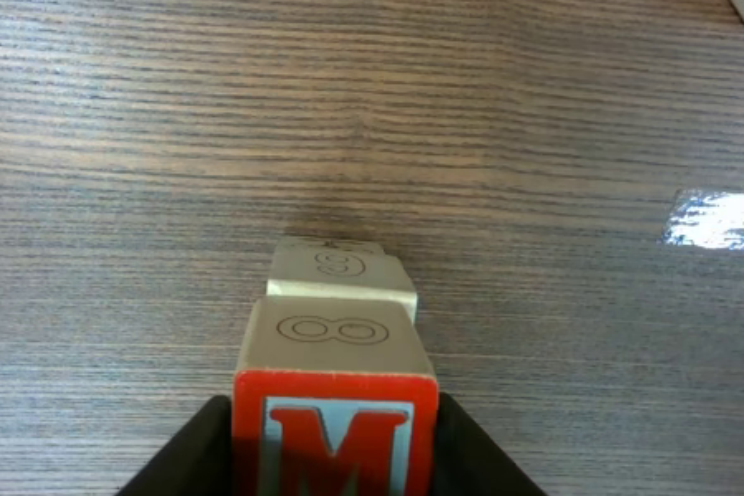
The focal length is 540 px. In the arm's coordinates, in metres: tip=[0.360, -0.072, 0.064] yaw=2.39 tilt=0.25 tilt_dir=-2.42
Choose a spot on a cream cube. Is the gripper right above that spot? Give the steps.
Cream cube: at (338, 265)
Where the gripper would land: (326, 423)
Error right in the picture ~ 0.003 m
Error up in the picture ~ 0.019 m
Picture right, in the arm's axes = (cos(yaw), sin(yaw)) = (cos(2.39), sin(2.39)) = (-0.731, 0.683)
Picture up, in the arm's axes = (-sin(yaw), cos(yaw)) = (-0.683, -0.731)
Move = error right * picture right + error up * picture up = 0.003 * (-0.731, 0.683) + 0.019 * (-0.683, -0.731) = (-0.015, -0.012) m
Target = tip + move = (0.360, -0.072) + (-0.015, -0.012) = (0.345, -0.084) m
Length of the move = sqrt((-0.015)**2 + (-0.012)**2) = 0.019 m
Lined up (within 0.02 m)? 0.019 < 0.02, so yes
